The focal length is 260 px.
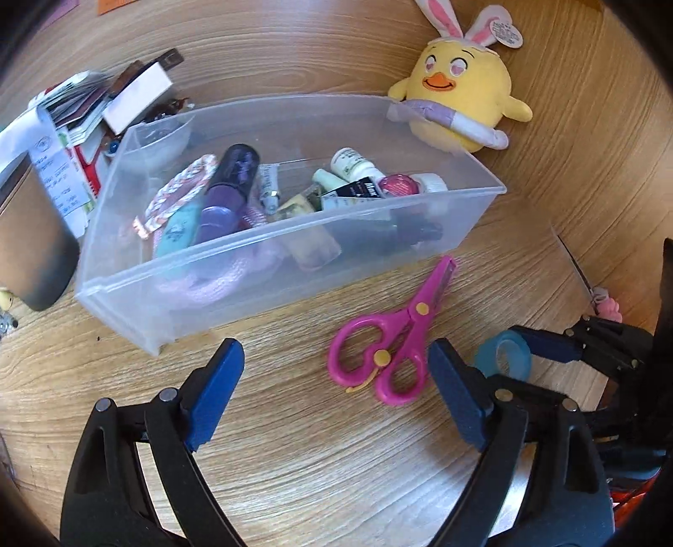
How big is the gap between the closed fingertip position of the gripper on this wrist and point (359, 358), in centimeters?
2.8

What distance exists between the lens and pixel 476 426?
0.062m

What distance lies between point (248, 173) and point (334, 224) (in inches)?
2.65

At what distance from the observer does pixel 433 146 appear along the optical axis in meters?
0.202

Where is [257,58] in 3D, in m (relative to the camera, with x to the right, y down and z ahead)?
(-0.095, -0.257, 0.221)

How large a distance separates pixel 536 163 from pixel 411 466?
396 millimetres

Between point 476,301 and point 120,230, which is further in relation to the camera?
point 476,301

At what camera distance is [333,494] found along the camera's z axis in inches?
3.92

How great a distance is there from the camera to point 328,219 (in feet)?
0.341

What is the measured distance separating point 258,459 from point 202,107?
35.1 cm

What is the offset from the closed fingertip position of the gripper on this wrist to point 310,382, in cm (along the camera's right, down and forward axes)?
(-1.4, 2.7, 0.5)

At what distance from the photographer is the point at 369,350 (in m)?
0.145

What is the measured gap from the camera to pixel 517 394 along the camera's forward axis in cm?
10.2

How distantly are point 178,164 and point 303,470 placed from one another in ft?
0.832

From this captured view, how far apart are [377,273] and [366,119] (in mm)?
170

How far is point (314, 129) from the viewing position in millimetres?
223

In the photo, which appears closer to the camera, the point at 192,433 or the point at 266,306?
the point at 192,433

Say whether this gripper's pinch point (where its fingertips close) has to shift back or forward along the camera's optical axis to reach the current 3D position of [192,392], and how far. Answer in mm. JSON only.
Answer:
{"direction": "back", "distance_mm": 60}

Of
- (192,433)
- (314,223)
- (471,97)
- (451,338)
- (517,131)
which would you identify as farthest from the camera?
(517,131)

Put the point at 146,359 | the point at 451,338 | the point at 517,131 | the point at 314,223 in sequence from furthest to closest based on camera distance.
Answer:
the point at 517,131 → the point at 451,338 → the point at 146,359 → the point at 314,223

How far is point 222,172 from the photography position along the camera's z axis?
0.415ft

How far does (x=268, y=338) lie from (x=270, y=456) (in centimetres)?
7.0

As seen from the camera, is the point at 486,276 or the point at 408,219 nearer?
the point at 408,219

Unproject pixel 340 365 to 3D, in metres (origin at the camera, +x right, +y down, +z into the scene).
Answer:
(0.002, 0.054, 0.144)

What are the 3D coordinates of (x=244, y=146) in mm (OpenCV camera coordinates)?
(-58, -79, 142)

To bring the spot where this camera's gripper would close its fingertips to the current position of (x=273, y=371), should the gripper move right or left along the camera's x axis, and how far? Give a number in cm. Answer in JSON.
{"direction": "left", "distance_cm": 3.5}

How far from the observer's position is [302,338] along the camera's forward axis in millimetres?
150
